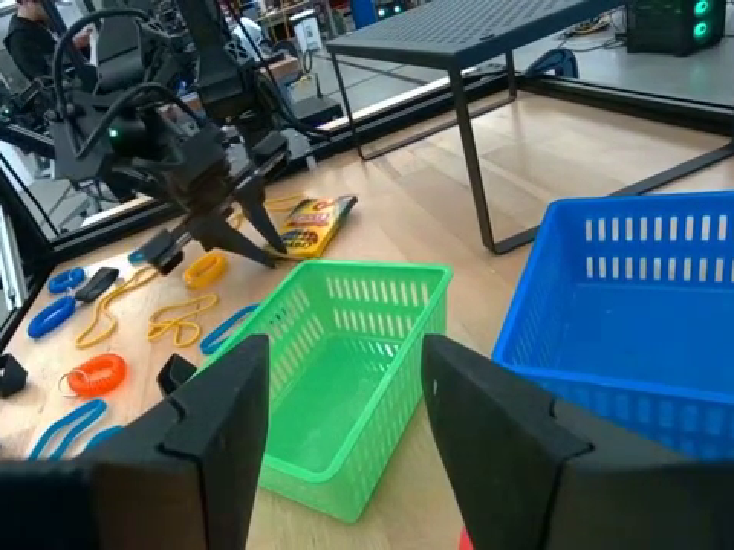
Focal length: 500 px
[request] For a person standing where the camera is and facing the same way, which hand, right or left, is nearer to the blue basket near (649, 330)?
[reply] right
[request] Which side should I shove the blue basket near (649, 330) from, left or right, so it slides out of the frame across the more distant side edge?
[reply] right
